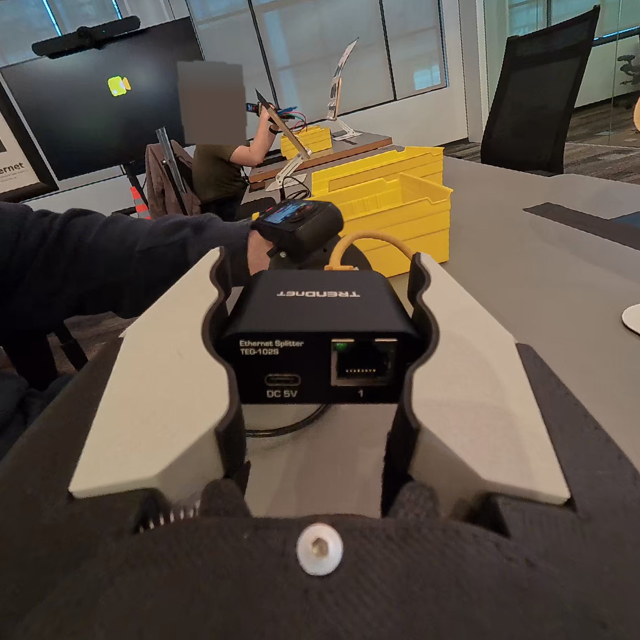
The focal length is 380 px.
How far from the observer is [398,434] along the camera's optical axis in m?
0.081

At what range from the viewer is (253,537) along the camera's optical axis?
0.175ft

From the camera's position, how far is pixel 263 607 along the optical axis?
4.7cm

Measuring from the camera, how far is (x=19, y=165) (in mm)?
722

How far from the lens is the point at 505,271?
0.484 m

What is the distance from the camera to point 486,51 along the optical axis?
4.431m

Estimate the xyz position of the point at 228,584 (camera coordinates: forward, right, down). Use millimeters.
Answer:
(49, -11, 32)

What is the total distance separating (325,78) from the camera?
4600 mm

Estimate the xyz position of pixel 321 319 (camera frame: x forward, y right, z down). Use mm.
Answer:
(97, 0, -1)

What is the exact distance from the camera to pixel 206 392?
7.8 centimetres

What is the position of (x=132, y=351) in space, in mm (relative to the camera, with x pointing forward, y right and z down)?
(87, -43, 7)

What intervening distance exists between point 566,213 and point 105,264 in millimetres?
670

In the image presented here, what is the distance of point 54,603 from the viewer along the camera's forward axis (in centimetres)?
4.7
